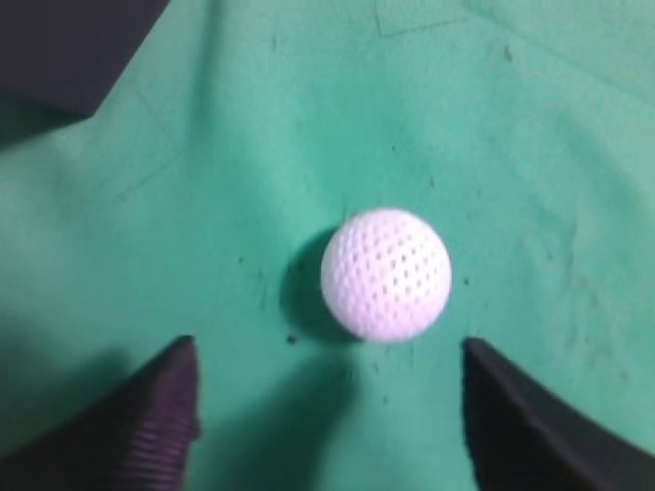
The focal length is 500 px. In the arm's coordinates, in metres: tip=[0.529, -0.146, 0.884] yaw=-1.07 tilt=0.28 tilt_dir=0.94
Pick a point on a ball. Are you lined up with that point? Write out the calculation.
Ball: at (386, 272)
Going straight down, the gripper lands at: (335, 294)
Offset right in the image ≈ 0.015 m
Offset up in the image ≈ 0.009 m
Image right, in the arm's axes = (cos(yaw), sin(yaw)) = (cos(-1.07), sin(-1.07)) = (0.480, -0.877)
Image up, in the arm's axes = (-sin(yaw), cos(yaw)) = (0.877, 0.480)
Move = offset right * image right + offset up * image up = 0.015 * (0.480, -0.877) + 0.009 * (0.877, 0.480) = (0.015, -0.009) m
New position = tip + move = (0.529, -0.146) + (0.015, -0.009) = (0.544, -0.155) m
Distance to move = sqrt(0.015^2 + (-0.009)^2) = 0.017 m
Lined up (within 0.02 m)? 0.017 < 0.02, so yes
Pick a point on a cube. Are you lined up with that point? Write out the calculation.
Cube: at (72, 46)
Going straight down, the gripper lands at: (335, 294)
Offset right in the image ≈ -0.075 m
Offset up in the image ≈ 0.072 m
Image right, in the arm's axes = (cos(yaw), sin(yaw)) = (cos(-1.07), sin(-1.07)) = (0.480, -0.877)
Image up, in the arm's axes = (-sin(yaw), cos(yaw)) = (0.877, 0.480)
Move = offset right * image right + offset up * image up = -0.075 * (0.480, -0.877) + 0.072 * (0.877, 0.480) = (0.027, 0.100) m
New position = tip + move = (0.529, -0.146) + (0.027, 0.100) = (0.556, -0.046) m
Distance to move = sqrt(0.027^2 + 0.100^2) = 0.104 m
Lined up (within 0.02 m)? 0.104 >= 0.02, so no
